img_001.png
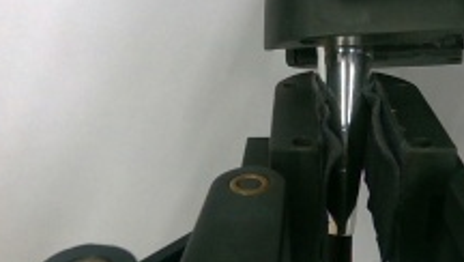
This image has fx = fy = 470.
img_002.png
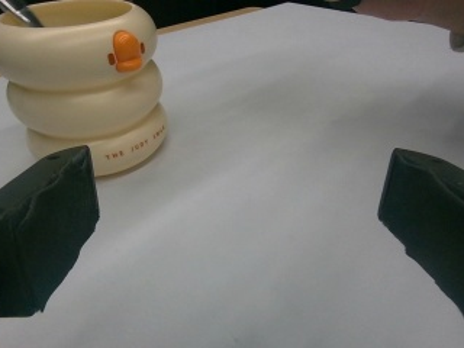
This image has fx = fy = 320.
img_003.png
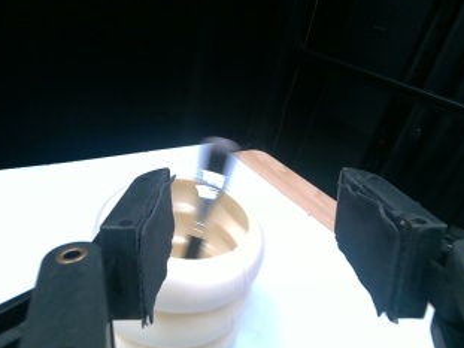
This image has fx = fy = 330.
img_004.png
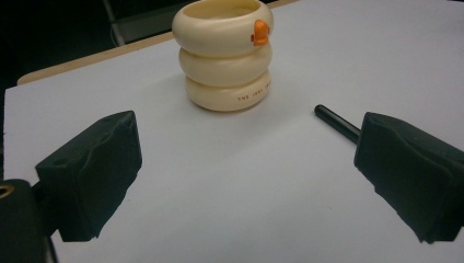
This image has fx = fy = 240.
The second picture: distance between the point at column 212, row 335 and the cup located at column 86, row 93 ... 147mm
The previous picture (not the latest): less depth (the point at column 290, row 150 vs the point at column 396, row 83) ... the point at column 396, row 83
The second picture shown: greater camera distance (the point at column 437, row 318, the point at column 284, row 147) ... the point at column 284, row 147
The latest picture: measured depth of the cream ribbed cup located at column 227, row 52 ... 219mm
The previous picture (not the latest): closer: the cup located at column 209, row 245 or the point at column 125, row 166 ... the cup located at column 209, row 245
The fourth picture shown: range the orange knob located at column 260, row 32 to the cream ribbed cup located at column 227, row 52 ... 35mm
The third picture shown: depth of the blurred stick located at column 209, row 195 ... 227mm
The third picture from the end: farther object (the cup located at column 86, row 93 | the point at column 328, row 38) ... the point at column 328, row 38
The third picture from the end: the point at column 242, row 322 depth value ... 143mm
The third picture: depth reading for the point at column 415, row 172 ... 1746mm
